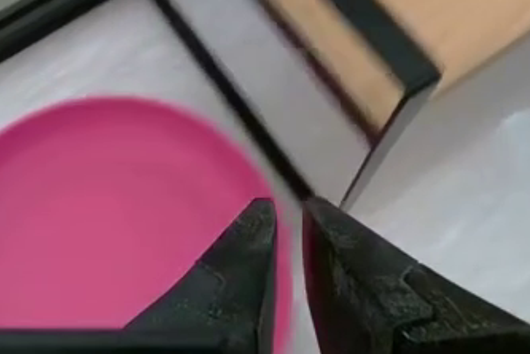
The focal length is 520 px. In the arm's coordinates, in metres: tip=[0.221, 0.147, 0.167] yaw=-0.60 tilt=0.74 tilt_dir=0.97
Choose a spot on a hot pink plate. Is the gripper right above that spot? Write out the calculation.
Hot pink plate: at (72, 219)
Going straight down, the gripper lands at: (266, 298)
Gap right in the image: about -0.108 m
Gap up in the image: about 0.043 m
Image right, in the arm's axes = (cos(yaw), sin(yaw)) = (cos(-0.60), sin(-0.60)) = (0.825, -0.565)
Image up, in the arm's axes = (-sin(yaw), cos(yaw)) = (0.565, 0.825)
Move = gap right * image right + gap up * image up = -0.108 * (0.825, -0.565) + 0.043 * (0.565, 0.825) = (-0.065, 0.096) m
Target = tip + move = (0.221, 0.147) + (-0.065, 0.096) = (0.156, 0.243) m
Length of the move = sqrt((-0.065)^2 + 0.096^2) = 0.116 m
Lined up (within 0.02 m)? 0.116 >= 0.02, so no
